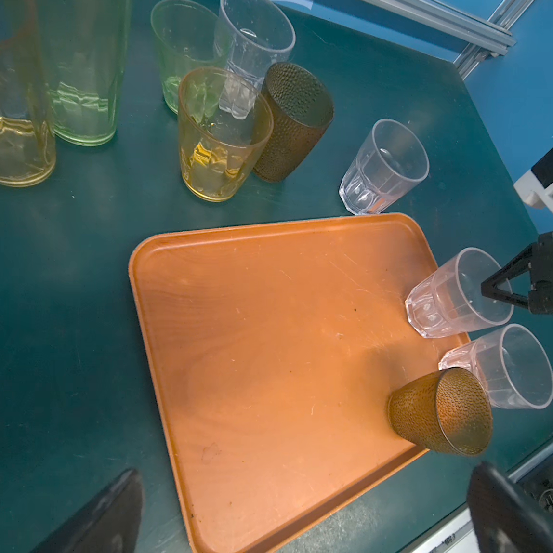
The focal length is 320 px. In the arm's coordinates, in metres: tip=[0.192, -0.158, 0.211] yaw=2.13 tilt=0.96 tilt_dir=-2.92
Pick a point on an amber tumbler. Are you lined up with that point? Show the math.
Amber tumbler: pixel (439, 409)
Going straight down, the gripper lands at: (196, 462)
Gap right in the picture ≈ 0.194 m
Gap up in the picture ≈ 0.037 m
Picture right, in the arm's axes = (cos(yaw), sin(yaw)) = (cos(2.13), sin(2.13)) = (-0.531, 0.848)
Picture up, in the arm's axes = (-sin(yaw), cos(yaw)) = (-0.848, -0.531)
Move = gap right × picture right + gap up × picture up = 0.194 × (-0.531, 0.848) + 0.037 × (-0.848, -0.531) = (-0.134, 0.145) m
Goal = tip + move = (0.192, -0.158) + (-0.134, 0.145) = (0.058, -0.013) m
Distance to move = √((-0.134)² + 0.145²) = 0.197 m
Lined up (within 0.02 m)? 0.197 ≥ 0.02, so no
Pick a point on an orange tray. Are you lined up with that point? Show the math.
Orange tray: pixel (284, 345)
Going straight down, the gripper lands at: (196, 462)
Gap right in the picture ≈ 0.073 m
Gap up in the picture ≈ 0.096 m
Picture right, in the arm's axes = (cos(yaw), sin(yaw)) = (cos(2.13), sin(2.13)) = (-0.531, 0.848)
Picture up, in the arm's axes = (-sin(yaw), cos(yaw)) = (-0.848, -0.531)
Move = gap right × picture right + gap up × picture up = 0.073 × (-0.531, 0.848) + 0.096 × (-0.848, -0.531) = (-0.120, 0.011) m
Goal = tip + move = (0.192, -0.158) + (-0.120, 0.011) = (0.072, -0.147) m
Distance to move = √((-0.120)² + 0.011²) = 0.121 m
Lined up (within 0.02 m)? 0.121 ≥ 0.02, so no
